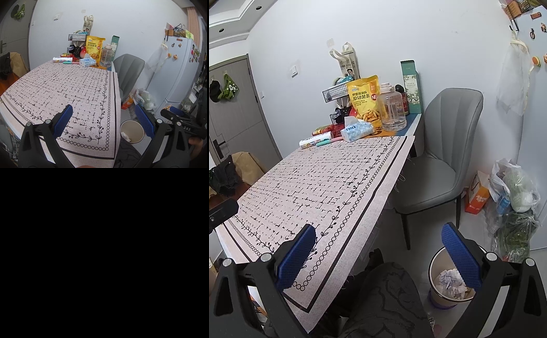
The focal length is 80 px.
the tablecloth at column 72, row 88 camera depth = 399 mm
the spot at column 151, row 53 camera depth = 1012 mm
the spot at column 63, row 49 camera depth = 1110 mm
